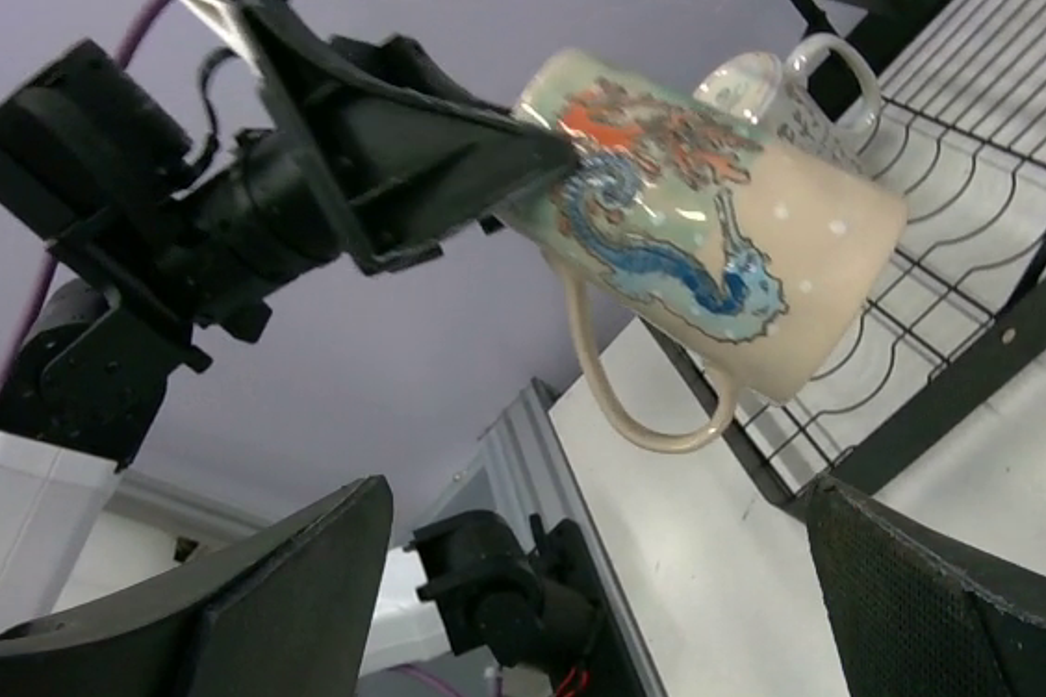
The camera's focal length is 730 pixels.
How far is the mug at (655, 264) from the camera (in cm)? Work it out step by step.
Physical span ≈ 12.5 cm
Edges: (521, 198), (829, 350)
Span in the image = √((829 - 521)² + (350 - 198)²) = 343 px
Distance = focal length · physical span / span in the image = 730 · 12.5 / 343 = 26.6 cm
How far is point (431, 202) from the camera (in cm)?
26.2
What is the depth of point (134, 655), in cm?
6.9
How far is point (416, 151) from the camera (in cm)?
25.6
